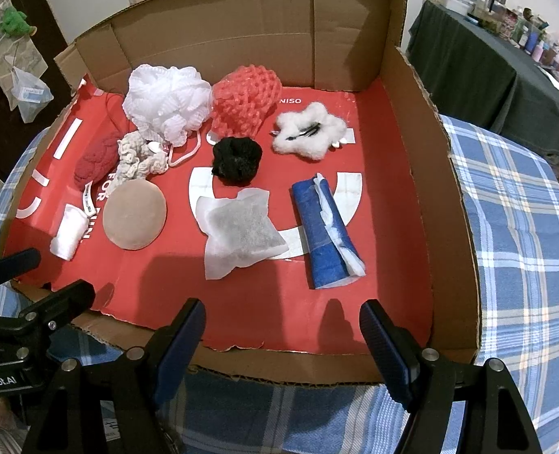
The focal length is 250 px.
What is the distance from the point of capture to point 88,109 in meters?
0.223

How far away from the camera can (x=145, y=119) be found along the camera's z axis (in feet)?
0.593

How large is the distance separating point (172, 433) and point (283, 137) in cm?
24.2

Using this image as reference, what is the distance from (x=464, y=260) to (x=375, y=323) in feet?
0.157

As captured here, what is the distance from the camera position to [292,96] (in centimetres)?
24.0

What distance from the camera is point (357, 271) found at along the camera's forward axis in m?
0.135

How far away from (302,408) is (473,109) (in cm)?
77.2

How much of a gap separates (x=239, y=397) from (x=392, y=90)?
0.257 metres

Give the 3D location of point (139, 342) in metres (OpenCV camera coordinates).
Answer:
(-0.079, 0.064, 0.113)

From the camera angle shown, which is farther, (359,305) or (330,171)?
(330,171)

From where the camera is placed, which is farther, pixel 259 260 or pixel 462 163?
pixel 462 163

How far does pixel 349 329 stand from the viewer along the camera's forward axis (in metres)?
0.137

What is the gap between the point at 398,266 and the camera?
14.3 centimetres

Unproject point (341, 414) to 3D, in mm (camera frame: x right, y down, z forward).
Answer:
(37, 111, 115)

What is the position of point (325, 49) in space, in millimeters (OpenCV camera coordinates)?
(44, -174, 197)

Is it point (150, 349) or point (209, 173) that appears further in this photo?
point (209, 173)

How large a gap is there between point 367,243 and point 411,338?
0.091 meters

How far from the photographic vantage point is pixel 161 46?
198mm

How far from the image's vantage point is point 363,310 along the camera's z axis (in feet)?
0.348

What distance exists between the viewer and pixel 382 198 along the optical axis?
171mm

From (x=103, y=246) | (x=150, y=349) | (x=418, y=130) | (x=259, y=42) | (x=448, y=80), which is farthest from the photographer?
(x=448, y=80)

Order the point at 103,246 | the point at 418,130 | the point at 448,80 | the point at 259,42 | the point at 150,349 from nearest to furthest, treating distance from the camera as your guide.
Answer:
1. the point at 150,349
2. the point at 418,130
3. the point at 103,246
4. the point at 259,42
5. the point at 448,80

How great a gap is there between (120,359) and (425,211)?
0.161 meters
